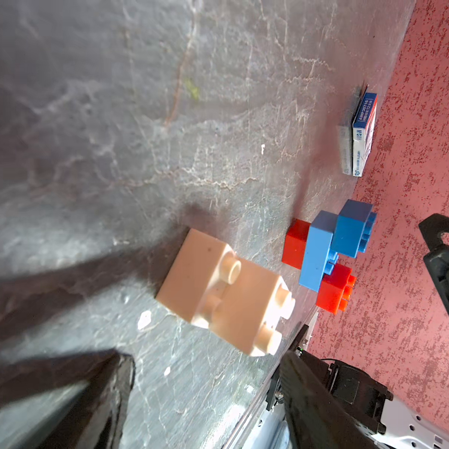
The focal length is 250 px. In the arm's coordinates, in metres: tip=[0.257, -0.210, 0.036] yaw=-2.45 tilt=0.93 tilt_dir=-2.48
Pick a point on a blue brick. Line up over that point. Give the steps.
Blue brick: pixel (322, 228)
Going straight down, the gripper lands at: (155, 330)
Error right in the image ~ 0.158 m
Error up in the image ~ -0.014 m, after correcting for the viewing angle (in raw pixels, the point is above the landing spot)
Image right, in the arm's axes = (cos(yaw), sin(yaw)) = (cos(-2.45), sin(-2.45)) = (-0.770, -0.638)
Image up, in the arm's axes = (-sin(yaw), cos(yaw)) = (0.638, -0.770)
Move = error right * image right + error up * image up = 0.158 * (-0.770, -0.638) + (-0.014) * (0.638, -0.770) = (-0.131, -0.090) m
Target = tip + move = (0.257, -0.210) + (-0.131, -0.090) = (0.126, -0.300) m
Distance to move = sqrt((-0.131)**2 + (-0.090)**2) = 0.159 m
Lined up already (within 0.02 m)? 0.159 >= 0.02, so no
